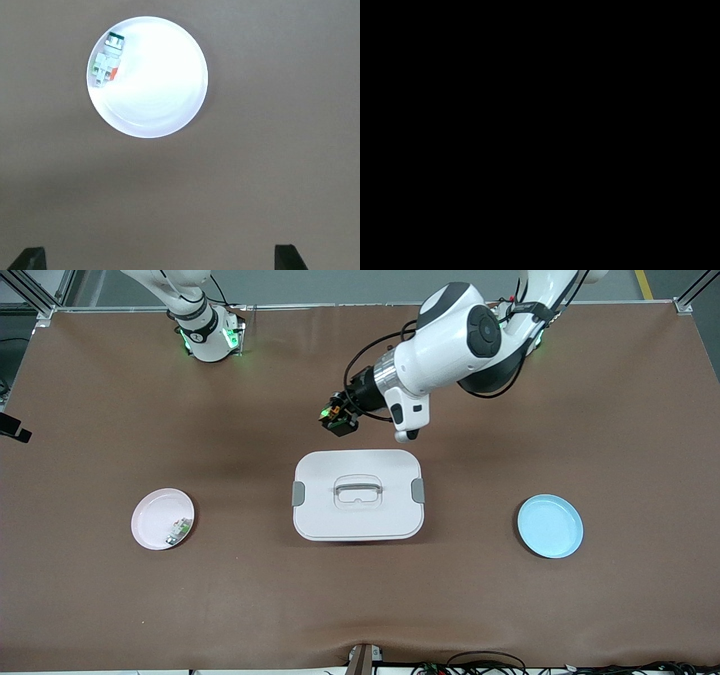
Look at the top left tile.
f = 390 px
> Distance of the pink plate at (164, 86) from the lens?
0.601 metres
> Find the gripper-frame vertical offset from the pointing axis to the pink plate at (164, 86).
up by 0.049 metres
